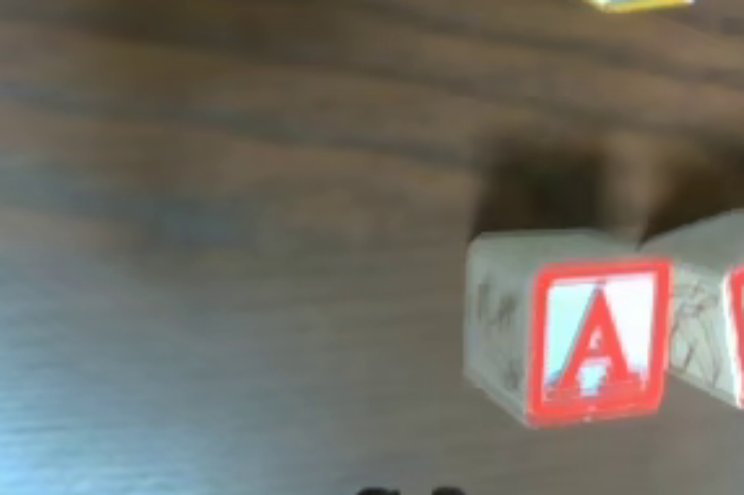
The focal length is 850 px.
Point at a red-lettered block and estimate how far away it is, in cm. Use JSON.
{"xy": [568, 295], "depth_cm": 15.3}
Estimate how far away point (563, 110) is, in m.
0.181
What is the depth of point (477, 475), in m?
0.189
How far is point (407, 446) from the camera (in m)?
0.182
